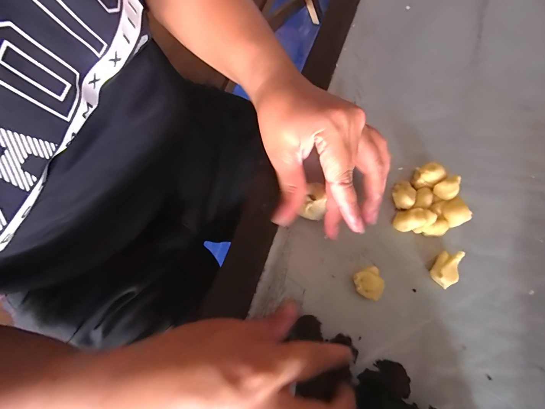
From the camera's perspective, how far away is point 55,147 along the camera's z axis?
20.6cm

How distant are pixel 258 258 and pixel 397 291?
0.209 meters

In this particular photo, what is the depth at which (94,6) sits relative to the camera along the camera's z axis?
0.200 meters

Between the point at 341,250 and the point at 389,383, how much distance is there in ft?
0.365

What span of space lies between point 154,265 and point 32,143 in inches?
8.86

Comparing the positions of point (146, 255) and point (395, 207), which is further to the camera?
point (146, 255)

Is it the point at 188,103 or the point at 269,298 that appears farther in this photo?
the point at 188,103

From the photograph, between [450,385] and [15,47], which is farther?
[450,385]

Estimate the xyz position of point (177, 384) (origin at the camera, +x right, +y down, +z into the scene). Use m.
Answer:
(-0.057, 0.109, 0.171)

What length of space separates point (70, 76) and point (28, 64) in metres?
0.024

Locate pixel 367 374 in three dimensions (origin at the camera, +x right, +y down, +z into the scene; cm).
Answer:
(7.9, 14.2, 23.6)

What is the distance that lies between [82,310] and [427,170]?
396 millimetres

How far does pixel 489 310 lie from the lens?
25.2 centimetres

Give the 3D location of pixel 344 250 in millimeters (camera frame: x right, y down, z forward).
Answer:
(68, 44, 270)

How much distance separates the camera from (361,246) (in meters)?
0.273

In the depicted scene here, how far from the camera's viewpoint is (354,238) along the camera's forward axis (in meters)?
0.277

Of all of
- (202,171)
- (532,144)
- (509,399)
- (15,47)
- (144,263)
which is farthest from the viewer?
(202,171)

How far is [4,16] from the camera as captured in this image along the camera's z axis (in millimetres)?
158

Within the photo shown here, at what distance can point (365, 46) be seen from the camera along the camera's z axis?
1.131 feet

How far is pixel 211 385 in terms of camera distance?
0.170m

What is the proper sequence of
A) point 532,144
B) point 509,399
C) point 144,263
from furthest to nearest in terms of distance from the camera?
point 144,263, point 532,144, point 509,399

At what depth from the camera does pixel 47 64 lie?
0.606 ft

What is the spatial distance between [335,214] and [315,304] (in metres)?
0.083
